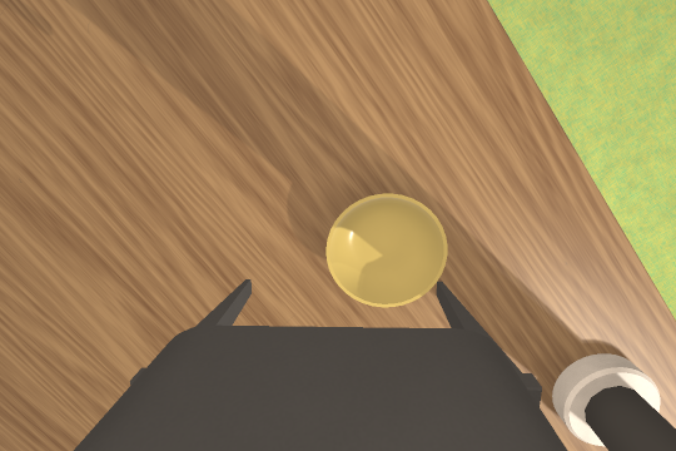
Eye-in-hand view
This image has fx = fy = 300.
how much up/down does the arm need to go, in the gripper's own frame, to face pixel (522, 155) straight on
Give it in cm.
Up: 5.6 cm

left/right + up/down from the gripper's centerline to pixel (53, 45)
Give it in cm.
Left: 24.2 cm, up: 14.5 cm

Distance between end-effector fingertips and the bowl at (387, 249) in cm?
12.5 cm

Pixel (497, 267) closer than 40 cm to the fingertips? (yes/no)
Yes

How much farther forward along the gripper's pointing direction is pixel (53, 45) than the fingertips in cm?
11.9 cm

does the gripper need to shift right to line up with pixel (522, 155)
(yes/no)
Yes

